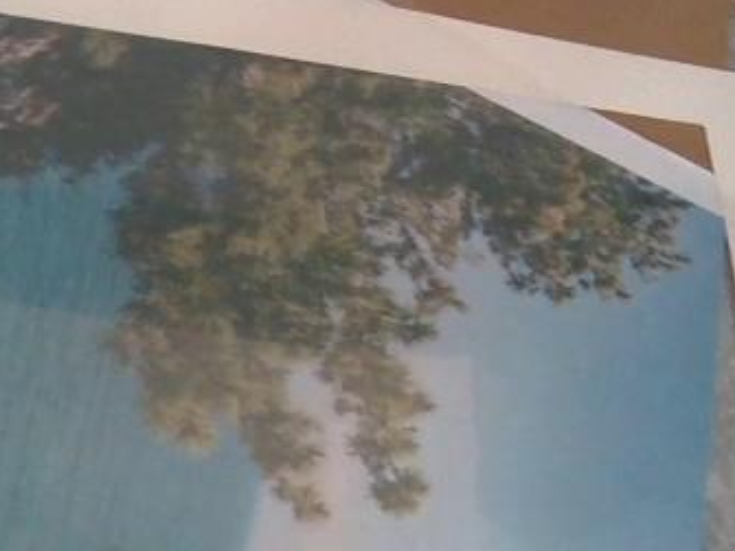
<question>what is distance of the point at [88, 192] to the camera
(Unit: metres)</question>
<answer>0.218 metres</answer>
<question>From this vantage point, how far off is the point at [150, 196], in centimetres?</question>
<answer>22.6 centimetres</answer>
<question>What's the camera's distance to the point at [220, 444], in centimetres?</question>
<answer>21.6 centimetres</answer>
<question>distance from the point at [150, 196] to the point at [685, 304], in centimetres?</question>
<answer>18.9 centimetres</answer>
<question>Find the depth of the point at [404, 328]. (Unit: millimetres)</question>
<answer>253 millimetres</answer>
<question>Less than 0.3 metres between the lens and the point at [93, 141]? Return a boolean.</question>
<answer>true</answer>
